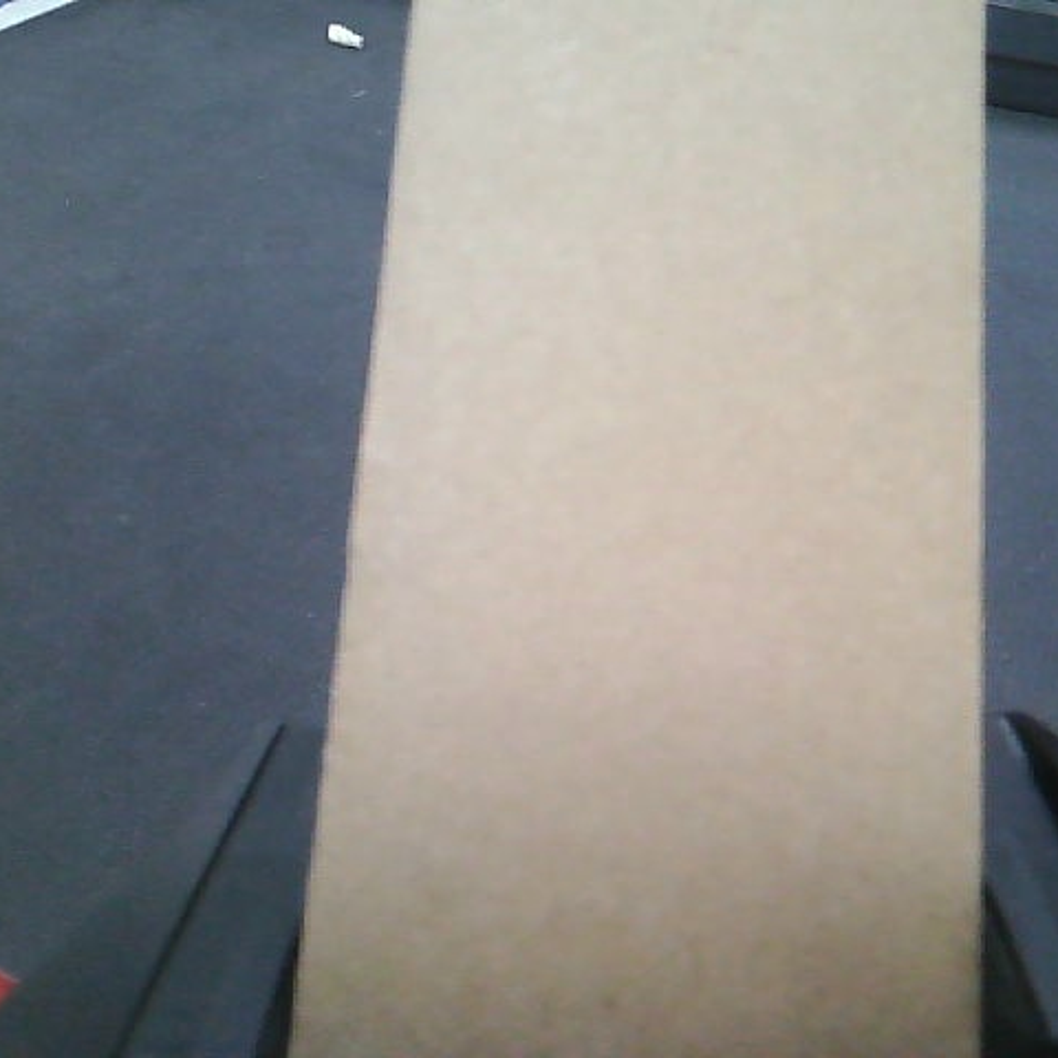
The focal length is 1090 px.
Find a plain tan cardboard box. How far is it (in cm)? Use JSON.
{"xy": [655, 787], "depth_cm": 7.7}
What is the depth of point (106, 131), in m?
0.86
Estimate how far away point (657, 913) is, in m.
0.08
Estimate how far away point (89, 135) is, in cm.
85.3
